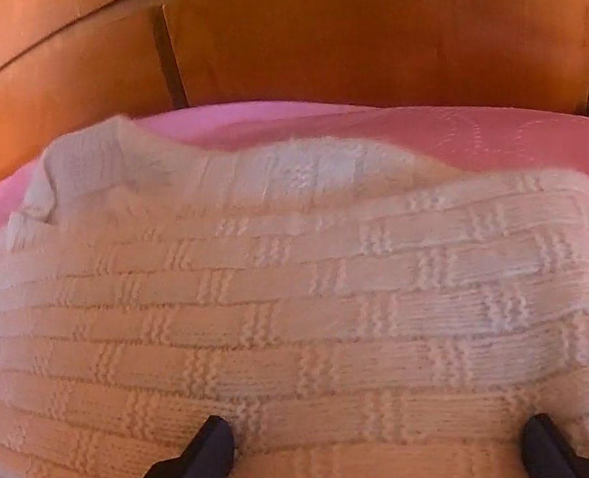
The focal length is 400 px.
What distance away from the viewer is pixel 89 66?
1.130ft

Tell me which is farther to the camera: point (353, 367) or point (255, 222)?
point (255, 222)

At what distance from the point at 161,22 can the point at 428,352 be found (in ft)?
1.164

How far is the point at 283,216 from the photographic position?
175 mm

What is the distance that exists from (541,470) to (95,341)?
6.22 inches

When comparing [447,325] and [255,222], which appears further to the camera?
[255,222]

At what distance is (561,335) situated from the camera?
0.099 m

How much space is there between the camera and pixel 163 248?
18.0 cm

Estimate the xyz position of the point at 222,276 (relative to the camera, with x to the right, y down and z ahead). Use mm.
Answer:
(-28, 14, 157)

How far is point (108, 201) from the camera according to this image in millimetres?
224

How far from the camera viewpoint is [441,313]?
0.397ft

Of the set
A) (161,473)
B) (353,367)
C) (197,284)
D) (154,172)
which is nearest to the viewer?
(161,473)

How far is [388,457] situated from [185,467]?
50mm

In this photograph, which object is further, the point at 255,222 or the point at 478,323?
the point at 255,222

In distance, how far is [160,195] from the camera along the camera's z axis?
216 millimetres

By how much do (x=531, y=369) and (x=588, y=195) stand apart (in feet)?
0.263

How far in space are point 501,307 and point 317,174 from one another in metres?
0.106

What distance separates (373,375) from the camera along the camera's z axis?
0.350 feet

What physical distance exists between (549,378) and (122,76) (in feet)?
1.348

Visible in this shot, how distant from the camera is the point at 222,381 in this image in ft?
0.388

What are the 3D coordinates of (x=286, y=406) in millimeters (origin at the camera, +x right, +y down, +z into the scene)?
(-3, 47, 107)

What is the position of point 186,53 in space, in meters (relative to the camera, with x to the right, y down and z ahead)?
(-0.104, -0.170, 0.331)

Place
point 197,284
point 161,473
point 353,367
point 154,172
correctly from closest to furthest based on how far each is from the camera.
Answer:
point 161,473 → point 353,367 → point 197,284 → point 154,172
